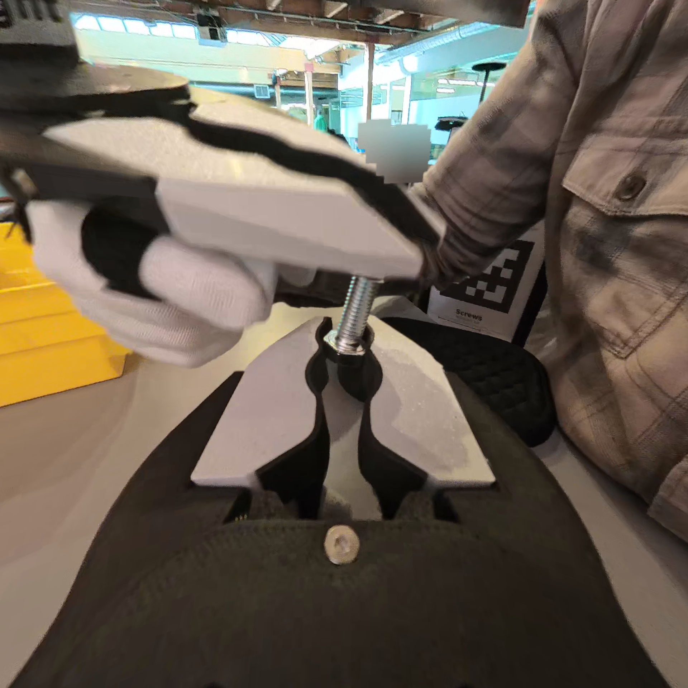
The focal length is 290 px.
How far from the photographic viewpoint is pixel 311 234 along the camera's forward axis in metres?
0.068

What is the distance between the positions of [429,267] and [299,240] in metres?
0.287

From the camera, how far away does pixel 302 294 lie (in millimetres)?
213

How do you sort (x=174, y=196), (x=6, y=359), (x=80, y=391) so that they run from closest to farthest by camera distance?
(x=174, y=196)
(x=6, y=359)
(x=80, y=391)

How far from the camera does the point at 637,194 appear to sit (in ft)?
0.549

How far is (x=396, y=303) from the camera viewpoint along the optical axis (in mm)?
387

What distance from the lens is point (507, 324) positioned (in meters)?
0.621

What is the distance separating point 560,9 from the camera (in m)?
0.184

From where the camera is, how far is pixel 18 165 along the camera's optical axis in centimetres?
6.7

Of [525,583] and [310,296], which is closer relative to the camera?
[525,583]

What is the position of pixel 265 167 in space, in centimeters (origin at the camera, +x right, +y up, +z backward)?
(-2.0, 4.4, -7.2)

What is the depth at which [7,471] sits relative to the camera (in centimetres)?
19.9

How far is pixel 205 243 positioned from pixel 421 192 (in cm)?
27.9

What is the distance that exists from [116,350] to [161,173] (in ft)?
0.823

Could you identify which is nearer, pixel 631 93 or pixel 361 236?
pixel 361 236

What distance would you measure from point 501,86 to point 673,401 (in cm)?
25.2

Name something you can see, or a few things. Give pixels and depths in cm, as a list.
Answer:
- worktop [56, 447]: 21.4 cm

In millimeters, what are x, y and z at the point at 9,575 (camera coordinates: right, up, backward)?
(-177, -122, -153)
